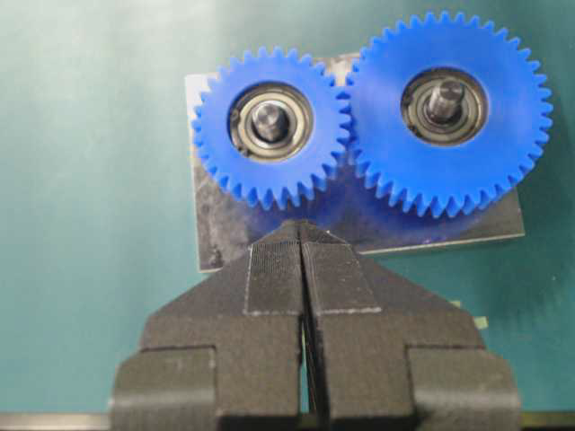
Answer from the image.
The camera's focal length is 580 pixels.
How far off is the spot at pixel (x=88, y=320) from whoever took this picture in centimetres?
The spot at pixel (x=88, y=320) sits about 29.4cm away.
Locate any shaft and estimate the distance from the camera (centimetres).
(x=269, y=118), 22.3cm
Camera-to-larger gear at pixel (x=503, y=126) range in centimetres?
About 22.8cm.
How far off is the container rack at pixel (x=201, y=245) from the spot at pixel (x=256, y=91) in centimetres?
I don't see any container rack in this image.
